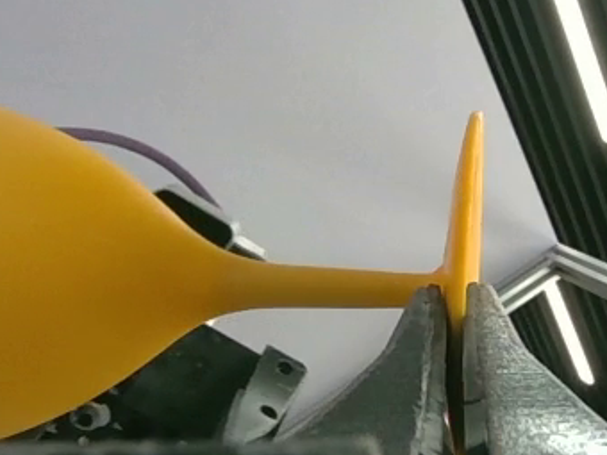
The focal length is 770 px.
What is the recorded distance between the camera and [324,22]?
851 mm

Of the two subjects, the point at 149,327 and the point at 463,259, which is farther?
the point at 149,327

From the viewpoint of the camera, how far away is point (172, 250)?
0.167 meters

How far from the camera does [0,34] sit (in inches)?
30.73

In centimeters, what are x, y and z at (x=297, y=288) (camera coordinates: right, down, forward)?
(0.0, 1.2, 16.4)

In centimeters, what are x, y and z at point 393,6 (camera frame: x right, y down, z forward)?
(10.3, -25.2, 86.8)

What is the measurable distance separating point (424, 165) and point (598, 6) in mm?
1799

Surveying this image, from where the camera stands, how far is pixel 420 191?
3.026 feet

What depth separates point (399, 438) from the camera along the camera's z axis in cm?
7.6

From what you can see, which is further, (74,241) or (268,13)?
(268,13)

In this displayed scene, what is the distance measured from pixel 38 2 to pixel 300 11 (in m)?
0.250

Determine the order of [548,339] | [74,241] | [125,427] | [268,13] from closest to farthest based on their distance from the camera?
[74,241], [125,427], [268,13], [548,339]

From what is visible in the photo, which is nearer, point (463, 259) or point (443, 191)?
point (463, 259)

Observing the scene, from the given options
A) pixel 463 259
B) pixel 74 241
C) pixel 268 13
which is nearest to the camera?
pixel 463 259

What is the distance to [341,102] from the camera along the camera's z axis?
34.47 inches

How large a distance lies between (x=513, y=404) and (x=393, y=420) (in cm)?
1.4

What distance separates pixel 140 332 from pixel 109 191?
0.097 feet

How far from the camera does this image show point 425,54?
0.888 meters

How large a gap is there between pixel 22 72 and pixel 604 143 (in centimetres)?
237.3

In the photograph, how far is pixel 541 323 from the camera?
4.478 m

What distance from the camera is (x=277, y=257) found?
0.896 meters

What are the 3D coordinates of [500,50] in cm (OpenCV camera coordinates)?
(80.1, -72.3, 304.0)

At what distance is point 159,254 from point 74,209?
0.060 ft
